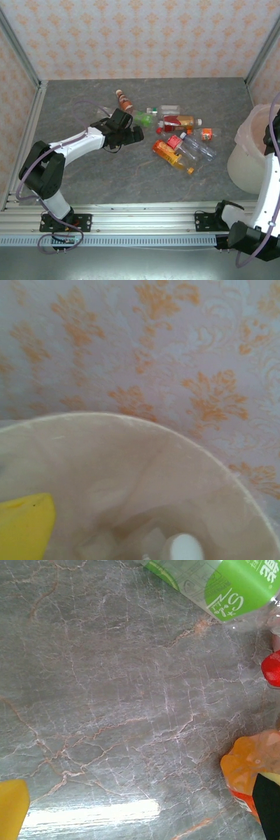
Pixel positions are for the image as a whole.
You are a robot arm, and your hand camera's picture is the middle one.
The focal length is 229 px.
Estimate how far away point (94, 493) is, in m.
0.275
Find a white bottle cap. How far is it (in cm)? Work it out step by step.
Location: (183, 549)
Endpoints: (163, 546), (201, 546)
Apparent span = 201 - 163 = 38 px
Actual span ≈ 3.7 cm
Depth = focal length * actual span / apparent span = 229 * 3.7 / 38 = 22.3 cm
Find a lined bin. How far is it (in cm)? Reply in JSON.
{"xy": [154, 426], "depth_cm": 20.8}
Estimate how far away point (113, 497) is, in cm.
29.0
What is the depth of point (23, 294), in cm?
21.6
